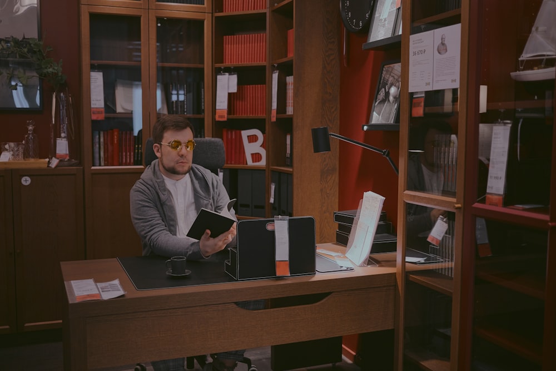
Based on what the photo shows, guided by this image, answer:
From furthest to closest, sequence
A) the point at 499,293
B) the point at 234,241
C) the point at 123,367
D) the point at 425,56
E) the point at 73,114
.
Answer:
the point at 73,114 → the point at 123,367 → the point at 234,241 → the point at 425,56 → the point at 499,293

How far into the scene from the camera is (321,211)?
348 cm

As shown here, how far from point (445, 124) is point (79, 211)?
105 inches

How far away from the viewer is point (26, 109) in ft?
13.0

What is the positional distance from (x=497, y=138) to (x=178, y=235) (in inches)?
61.2

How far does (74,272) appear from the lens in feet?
7.36

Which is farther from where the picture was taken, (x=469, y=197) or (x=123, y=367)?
(x=123, y=367)

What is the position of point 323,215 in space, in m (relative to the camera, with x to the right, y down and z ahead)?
(0.30, 0.19, 3.48)

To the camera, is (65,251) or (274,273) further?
(65,251)

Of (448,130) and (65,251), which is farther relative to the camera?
(65,251)

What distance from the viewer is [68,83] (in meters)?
4.04

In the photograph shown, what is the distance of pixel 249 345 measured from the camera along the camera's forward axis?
2082 millimetres

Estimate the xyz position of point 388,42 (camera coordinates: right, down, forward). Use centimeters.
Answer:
(53, -68, 258)

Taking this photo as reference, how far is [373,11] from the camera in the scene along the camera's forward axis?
2871mm

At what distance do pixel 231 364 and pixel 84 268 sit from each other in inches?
30.4

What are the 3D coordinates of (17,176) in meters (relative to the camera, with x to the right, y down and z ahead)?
(-1.70, -0.06, 3.53)

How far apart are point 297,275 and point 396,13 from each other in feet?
4.52

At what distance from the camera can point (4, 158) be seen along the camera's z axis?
3646 mm

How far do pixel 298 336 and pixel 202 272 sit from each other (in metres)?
0.47

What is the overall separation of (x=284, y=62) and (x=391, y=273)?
71.1 inches

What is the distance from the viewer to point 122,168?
3900 millimetres

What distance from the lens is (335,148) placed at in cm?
345

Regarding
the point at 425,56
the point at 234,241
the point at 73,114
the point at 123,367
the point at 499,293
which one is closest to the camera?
the point at 499,293
